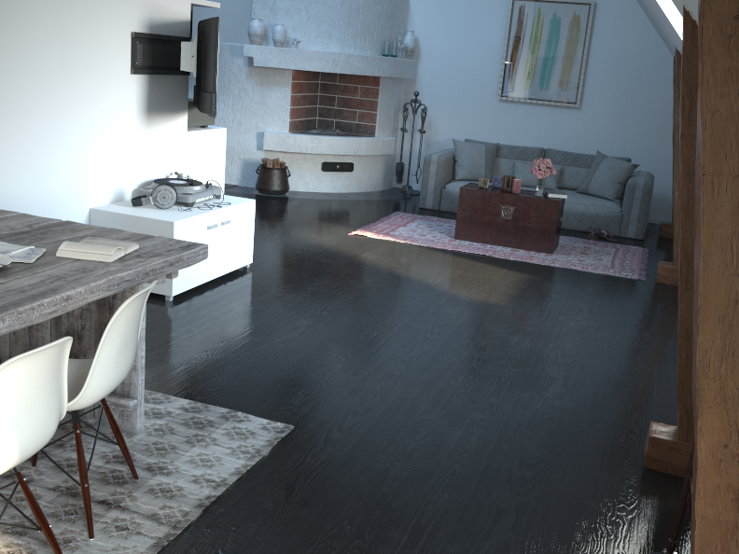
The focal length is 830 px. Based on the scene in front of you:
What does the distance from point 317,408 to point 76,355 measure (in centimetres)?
108

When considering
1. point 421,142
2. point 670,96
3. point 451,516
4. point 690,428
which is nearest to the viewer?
point 451,516

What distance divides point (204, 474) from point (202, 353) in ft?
4.29

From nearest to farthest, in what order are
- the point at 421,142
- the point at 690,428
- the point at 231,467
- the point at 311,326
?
1. the point at 231,467
2. the point at 690,428
3. the point at 311,326
4. the point at 421,142

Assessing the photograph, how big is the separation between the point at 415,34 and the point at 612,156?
9.15 ft

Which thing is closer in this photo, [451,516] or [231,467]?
[451,516]

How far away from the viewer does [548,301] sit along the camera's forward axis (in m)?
5.89

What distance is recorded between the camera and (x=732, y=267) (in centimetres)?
122

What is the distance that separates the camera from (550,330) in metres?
5.22

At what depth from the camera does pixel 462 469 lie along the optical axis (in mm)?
3313

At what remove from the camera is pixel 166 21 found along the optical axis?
562cm

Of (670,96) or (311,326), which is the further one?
(670,96)

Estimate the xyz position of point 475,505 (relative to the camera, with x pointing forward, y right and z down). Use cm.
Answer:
(305, 39, 84)

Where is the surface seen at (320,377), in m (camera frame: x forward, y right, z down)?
(4.14, -0.24, 0.50)

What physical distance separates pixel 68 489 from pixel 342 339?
2066mm

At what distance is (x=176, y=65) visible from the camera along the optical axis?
5.79 metres

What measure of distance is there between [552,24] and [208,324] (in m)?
6.48

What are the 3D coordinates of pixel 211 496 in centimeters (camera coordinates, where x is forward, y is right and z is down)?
(294, -56, 78)

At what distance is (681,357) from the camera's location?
333cm

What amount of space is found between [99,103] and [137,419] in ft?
8.26

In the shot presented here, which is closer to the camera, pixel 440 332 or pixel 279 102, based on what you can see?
pixel 440 332

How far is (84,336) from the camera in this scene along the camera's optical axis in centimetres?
332

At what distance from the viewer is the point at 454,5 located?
9.88m
